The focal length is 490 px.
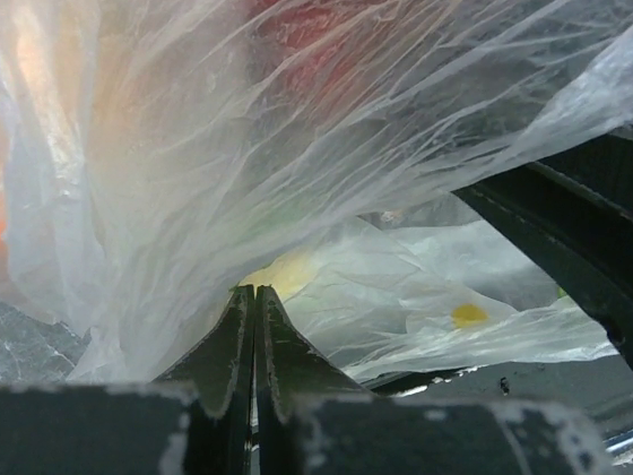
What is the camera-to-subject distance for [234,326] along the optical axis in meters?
0.11

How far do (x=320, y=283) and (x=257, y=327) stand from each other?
0.294ft

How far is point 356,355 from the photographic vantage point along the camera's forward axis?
0.688 feet

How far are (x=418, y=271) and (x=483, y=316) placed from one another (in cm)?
3.4

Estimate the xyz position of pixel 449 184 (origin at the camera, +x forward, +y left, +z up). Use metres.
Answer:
(0.126, -0.032, 0.013)

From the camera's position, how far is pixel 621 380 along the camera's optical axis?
0.25 meters

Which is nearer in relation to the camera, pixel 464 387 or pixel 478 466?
pixel 478 466

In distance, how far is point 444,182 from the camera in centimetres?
12.6

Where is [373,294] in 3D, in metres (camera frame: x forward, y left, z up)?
(0.206, -0.023, -0.024)

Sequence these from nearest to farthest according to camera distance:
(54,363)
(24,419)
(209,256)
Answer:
(24,419) → (209,256) → (54,363)

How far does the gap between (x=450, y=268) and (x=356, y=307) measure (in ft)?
0.16

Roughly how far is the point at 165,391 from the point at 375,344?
0.18m

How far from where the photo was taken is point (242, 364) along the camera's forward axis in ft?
0.29

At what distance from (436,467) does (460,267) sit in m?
0.20

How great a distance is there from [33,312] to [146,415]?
17.5cm

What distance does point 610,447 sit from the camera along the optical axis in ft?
0.82

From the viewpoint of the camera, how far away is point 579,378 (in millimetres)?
246

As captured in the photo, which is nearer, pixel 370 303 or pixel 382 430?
pixel 382 430

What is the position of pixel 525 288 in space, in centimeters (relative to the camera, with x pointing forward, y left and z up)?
(22.8, -9.2, -2.3)

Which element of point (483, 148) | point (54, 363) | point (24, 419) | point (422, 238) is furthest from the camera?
point (422, 238)

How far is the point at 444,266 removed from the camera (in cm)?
22.3

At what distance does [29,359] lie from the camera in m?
0.18

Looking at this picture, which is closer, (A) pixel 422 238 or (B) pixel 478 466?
(B) pixel 478 466
